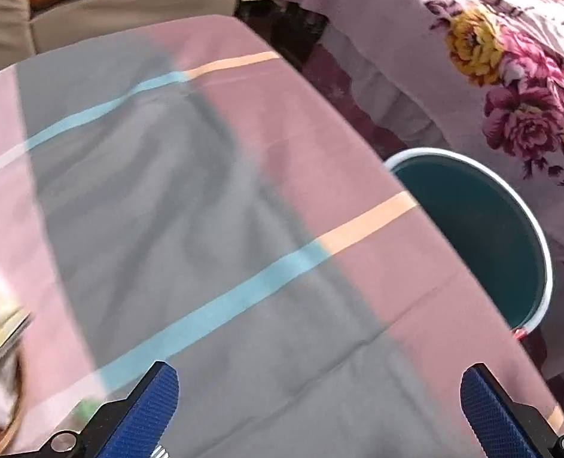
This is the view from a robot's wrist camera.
> Would you say point (103, 275) is behind point (81, 21), depth-wise, from the camera's view? Reply YES or NO.
NO
> Distance of point (426, 185) relative to point (551, 0)?
112.7 centimeters
> Which has the larger depth value, point (426, 185) or point (51, 290)?
point (426, 185)
